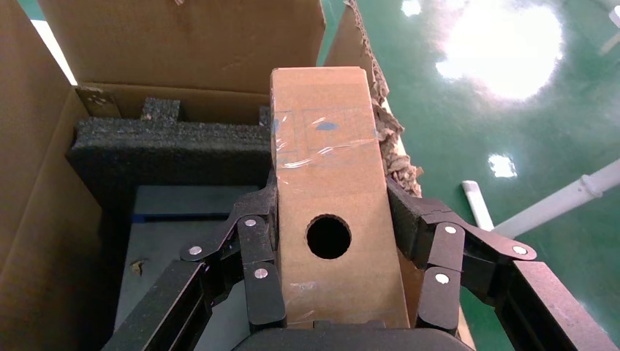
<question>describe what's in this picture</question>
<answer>A black two-fingered gripper holds a brown cardboard piece with a round hole in it, over an open carton with dark foam and a grey panel inside, on a shiny green floor.</answer>
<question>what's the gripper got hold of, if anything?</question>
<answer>a brown cardboard box</answer>
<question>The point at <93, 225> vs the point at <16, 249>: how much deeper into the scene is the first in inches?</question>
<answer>5.3</answer>
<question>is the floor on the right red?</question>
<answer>no, it's green</answer>
